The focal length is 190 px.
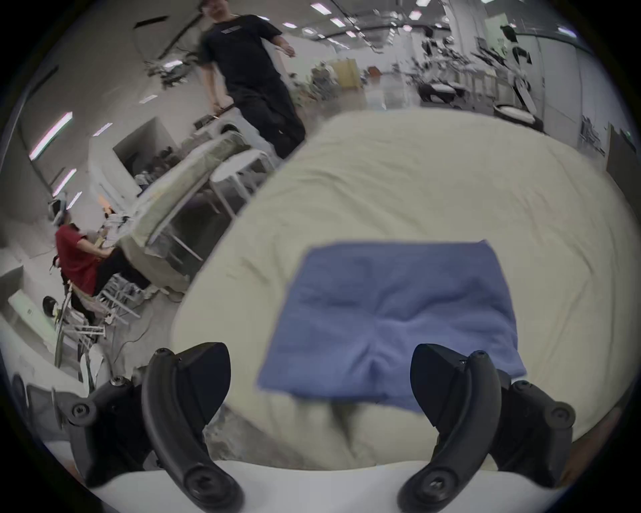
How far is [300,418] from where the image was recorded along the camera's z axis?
148 millimetres

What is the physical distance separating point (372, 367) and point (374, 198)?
25.2cm

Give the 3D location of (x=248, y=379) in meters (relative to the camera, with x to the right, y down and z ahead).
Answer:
(-0.084, 0.142, 0.182)

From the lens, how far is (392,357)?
14.6cm

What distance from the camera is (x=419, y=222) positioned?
9.59 inches

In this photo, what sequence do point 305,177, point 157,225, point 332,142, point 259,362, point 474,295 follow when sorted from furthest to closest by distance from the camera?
point 157,225
point 332,142
point 305,177
point 259,362
point 474,295

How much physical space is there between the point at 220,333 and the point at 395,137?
1.985 ft

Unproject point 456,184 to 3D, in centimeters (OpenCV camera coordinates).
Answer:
(24.5, -13.2, 27.0)

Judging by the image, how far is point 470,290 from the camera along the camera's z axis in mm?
154

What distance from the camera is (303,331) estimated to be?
0.534ft

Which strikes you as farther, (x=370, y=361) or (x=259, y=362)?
(x=259, y=362)

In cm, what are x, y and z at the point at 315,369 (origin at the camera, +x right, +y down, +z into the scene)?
(-0.4, 9.2, 13.7)

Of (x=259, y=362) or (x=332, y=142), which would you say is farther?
(x=332, y=142)

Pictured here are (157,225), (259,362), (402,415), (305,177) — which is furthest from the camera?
(157,225)

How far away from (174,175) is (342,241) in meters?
1.119

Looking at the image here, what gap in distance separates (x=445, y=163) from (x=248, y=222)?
43.1 cm

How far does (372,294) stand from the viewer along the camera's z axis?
0.182 m

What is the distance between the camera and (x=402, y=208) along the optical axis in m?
0.268

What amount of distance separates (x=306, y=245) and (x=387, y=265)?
12.4 centimetres

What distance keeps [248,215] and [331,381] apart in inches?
13.45

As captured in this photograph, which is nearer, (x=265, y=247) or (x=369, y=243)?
(x=369, y=243)

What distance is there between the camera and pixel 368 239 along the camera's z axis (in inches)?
9.84

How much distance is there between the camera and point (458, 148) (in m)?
0.343
